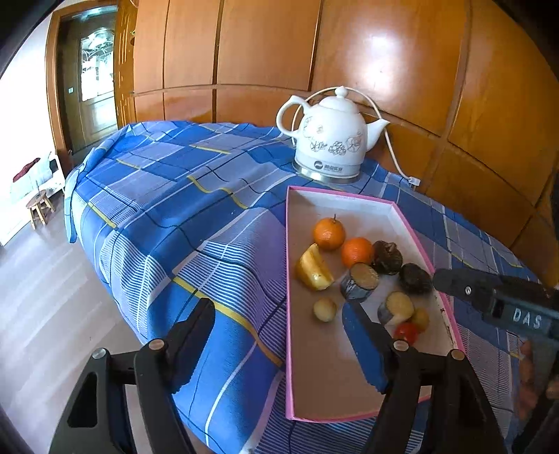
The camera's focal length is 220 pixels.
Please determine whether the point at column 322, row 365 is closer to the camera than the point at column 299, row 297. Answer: Yes.
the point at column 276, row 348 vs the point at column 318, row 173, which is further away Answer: The point at column 318, row 173.
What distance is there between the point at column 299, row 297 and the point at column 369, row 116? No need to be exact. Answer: 502 millimetres.
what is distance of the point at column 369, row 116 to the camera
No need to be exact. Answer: 449 millimetres.
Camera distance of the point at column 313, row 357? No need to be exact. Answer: 165 millimetres.
